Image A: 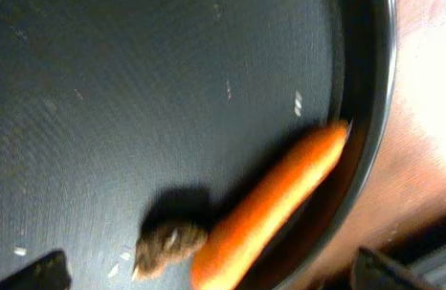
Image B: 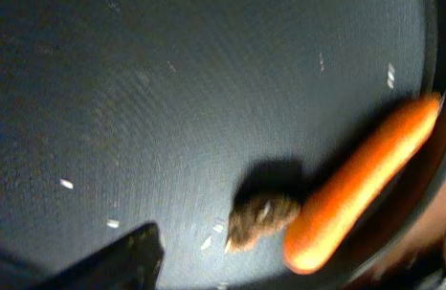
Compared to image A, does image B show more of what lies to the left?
yes
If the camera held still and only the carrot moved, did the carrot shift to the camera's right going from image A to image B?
yes
